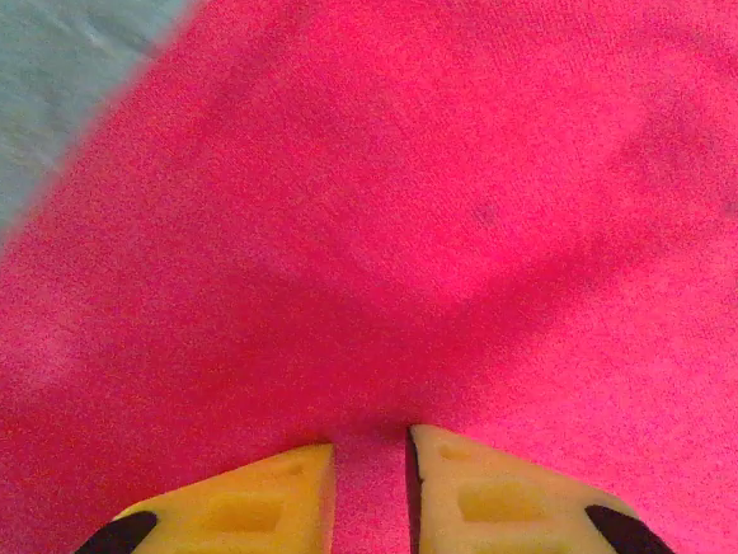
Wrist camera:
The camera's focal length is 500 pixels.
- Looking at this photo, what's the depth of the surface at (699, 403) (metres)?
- From the lens, the surface at (699, 403) is about 0.114 metres away.
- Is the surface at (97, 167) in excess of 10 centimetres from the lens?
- no
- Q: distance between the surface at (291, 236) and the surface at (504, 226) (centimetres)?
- From the surface at (291, 236) to the surface at (504, 226) it is 3.9 centimetres.
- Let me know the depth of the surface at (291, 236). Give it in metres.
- From where the picture was taken, the surface at (291, 236) is about 0.086 metres away.
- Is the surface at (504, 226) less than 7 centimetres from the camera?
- no
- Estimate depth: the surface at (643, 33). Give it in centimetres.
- The camera sees the surface at (643, 33) at a depth of 8.8 centimetres.
